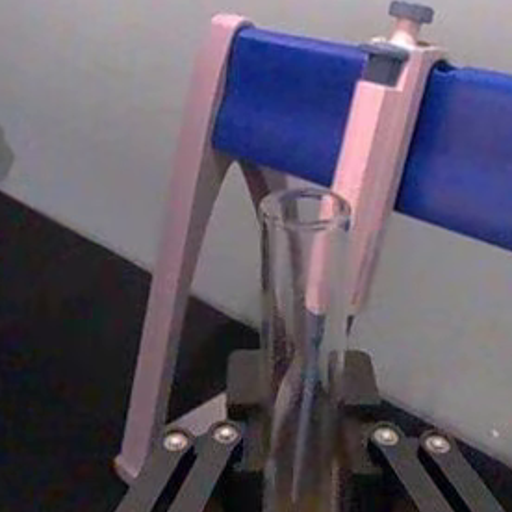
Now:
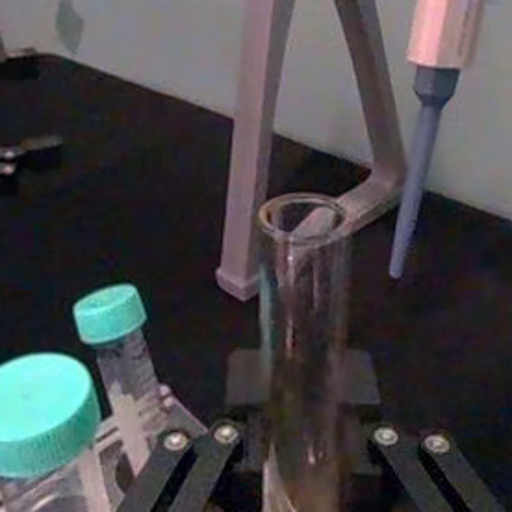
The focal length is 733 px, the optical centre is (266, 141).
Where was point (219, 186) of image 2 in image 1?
[131, 354]
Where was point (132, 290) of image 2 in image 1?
out of view
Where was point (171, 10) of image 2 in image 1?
[101, 160]
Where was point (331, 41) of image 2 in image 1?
[251, 217]
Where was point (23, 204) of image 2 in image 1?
out of view
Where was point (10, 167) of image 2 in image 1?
out of view
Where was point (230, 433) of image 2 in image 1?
on the gripper
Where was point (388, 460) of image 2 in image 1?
on the gripper
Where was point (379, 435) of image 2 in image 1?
on the gripper
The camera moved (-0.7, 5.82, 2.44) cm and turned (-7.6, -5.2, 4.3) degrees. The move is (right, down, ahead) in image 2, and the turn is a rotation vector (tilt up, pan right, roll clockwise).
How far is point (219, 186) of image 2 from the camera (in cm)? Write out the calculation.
Same point in image 1: (131, 354)
Lens distortion: small
With the camera's turn undone = (131, 354) rotated by (7.6, 5.2, -4.3) degrees = (214, 257)
Parallax in y = 257 − 186 = 71 px
Pixels from centre = 257 − 141 = 116 px
Depth = (focal length × move down − pixels from centre × move ahead) ÷ parallax = (733 × 5.82 − 116 × 2.44) ÷ 71 = (4266.06 − 283.04) ÷ 71 = 3983.02 ÷ 71 = 56.1 cm
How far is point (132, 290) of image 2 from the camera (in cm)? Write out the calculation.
Same point in image 1: out of view, so can't triangulate
Estimated depth ≈ 23.8 cm
